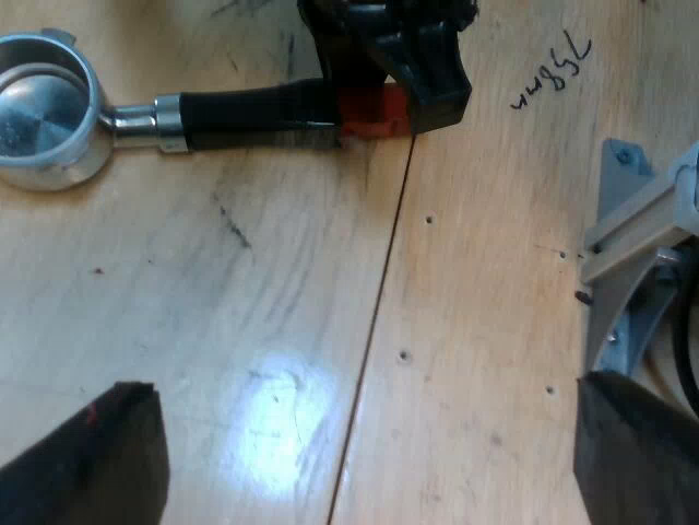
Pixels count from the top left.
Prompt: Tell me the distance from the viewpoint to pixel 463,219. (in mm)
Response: 328mm

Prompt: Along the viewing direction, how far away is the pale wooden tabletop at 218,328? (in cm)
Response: 29.1cm

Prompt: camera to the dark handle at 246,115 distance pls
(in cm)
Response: 30.6cm

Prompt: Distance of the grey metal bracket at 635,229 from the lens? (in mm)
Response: 291mm

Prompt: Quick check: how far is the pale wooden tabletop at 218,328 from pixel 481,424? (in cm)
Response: 12.4cm

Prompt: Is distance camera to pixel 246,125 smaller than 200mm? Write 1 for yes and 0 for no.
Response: 0

